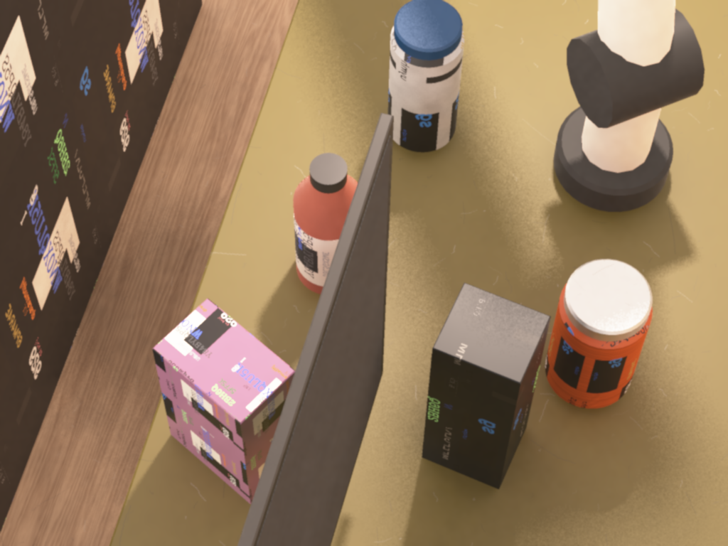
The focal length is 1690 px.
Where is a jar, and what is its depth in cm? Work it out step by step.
Position in the image: (425, 74)
Edges: (389, 74), (460, 77)
Apparent size = sqrt((460 - 389)^2 + (77 - 74)^2) = 71 px
Physical size ≈ 6.1 cm
Depth = focal length * physical size / apparent size = 1690 * 6.1 / 71 = 145.2 cm
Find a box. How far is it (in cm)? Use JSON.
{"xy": [482, 384], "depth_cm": 122.1}
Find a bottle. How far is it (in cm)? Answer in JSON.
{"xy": [320, 217], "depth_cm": 135.3}
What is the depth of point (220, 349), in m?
1.252
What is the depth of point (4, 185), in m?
1.958
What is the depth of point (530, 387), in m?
1.286
